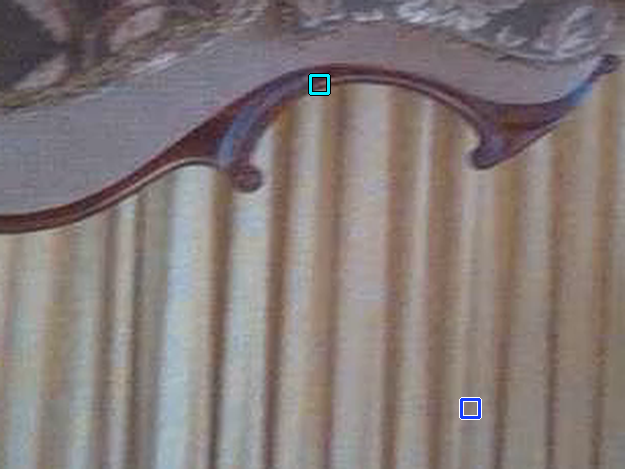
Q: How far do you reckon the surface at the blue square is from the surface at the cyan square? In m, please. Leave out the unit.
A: 1.2
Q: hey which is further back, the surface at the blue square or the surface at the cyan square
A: surface at the blue square
